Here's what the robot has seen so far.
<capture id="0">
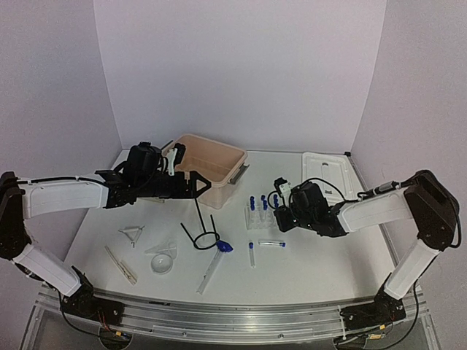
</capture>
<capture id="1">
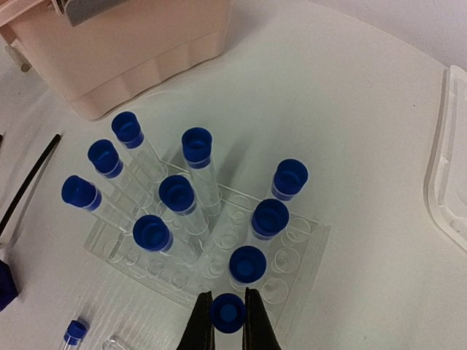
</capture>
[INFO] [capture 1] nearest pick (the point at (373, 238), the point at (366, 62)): point at (373, 238)
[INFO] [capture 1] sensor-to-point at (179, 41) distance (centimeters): 19.7
